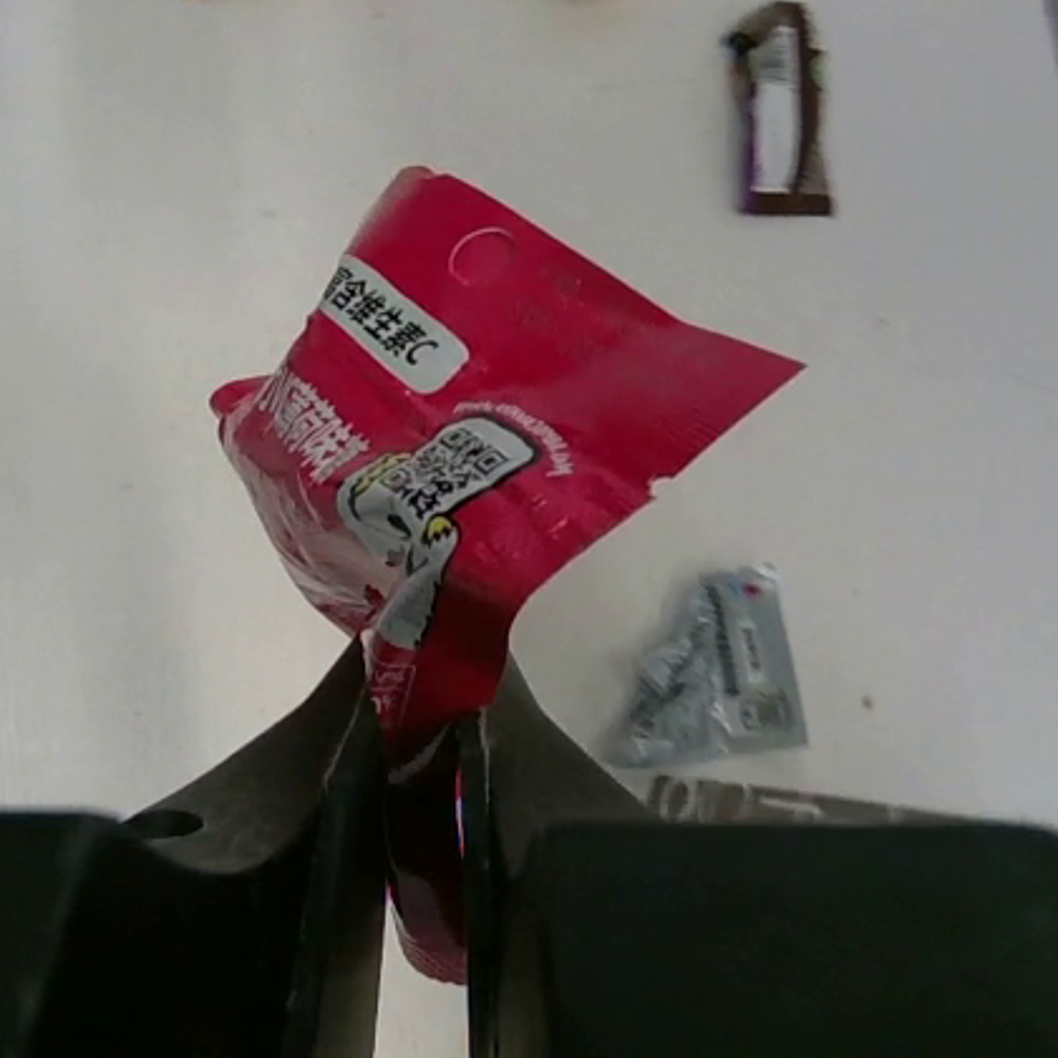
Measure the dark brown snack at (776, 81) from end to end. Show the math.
Actual size: about 10.9 cm
Endpoints: (770, 6), (789, 212)
Size in the image = sqrt((789 - 770)^2 + (212 - 6)^2) = 207 px
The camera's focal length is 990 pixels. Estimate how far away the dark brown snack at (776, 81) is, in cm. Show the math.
Depth = focal length * actual size / size in the image = 990 * 10.9 / 207 = 52.1 cm
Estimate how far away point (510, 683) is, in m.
0.114
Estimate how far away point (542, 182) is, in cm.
50.3
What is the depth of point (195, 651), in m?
0.415
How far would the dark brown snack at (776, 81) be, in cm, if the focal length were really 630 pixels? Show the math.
Depth = focal length * actual size / size in the image = 630 * 10.9 / 207 = 33.2 cm
